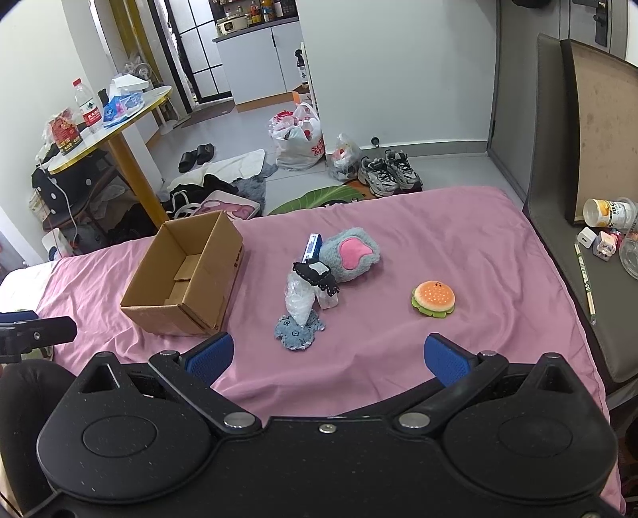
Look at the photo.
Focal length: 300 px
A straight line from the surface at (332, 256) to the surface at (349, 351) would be 5.4 inches long.
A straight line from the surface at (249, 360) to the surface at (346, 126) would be 50.4 inches long.
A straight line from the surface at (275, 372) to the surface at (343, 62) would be 50.5 inches long.
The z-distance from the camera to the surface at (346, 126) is 53.6 inches.
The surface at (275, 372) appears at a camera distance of 14.9 inches.
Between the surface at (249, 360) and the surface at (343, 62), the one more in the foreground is the surface at (249, 360).
